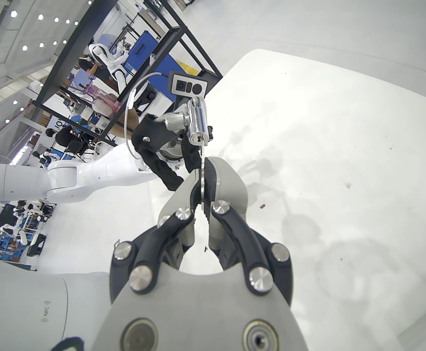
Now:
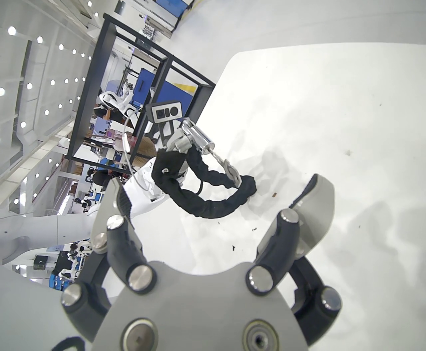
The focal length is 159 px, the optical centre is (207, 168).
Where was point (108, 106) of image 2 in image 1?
[96, 61]
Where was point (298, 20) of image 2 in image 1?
[315, 39]
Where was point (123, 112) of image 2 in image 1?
[111, 72]
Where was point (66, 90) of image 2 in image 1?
[53, 30]
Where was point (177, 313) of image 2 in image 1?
on the gripper
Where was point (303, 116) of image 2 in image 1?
[311, 135]
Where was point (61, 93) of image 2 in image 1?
[47, 31]
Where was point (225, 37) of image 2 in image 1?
[240, 29]
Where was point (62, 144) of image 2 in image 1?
[33, 88]
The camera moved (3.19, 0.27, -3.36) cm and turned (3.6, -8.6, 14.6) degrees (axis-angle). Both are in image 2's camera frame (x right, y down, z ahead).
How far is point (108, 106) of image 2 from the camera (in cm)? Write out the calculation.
Match in image 1: (96, 61)
Lens distortion: too large to triangulate
Depth by eye ≈ 286.3 cm
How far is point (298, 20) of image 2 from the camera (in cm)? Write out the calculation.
Match in image 1: (315, 39)
Lens distortion: too large to triangulate
Depth by eye ≈ 114.2 cm
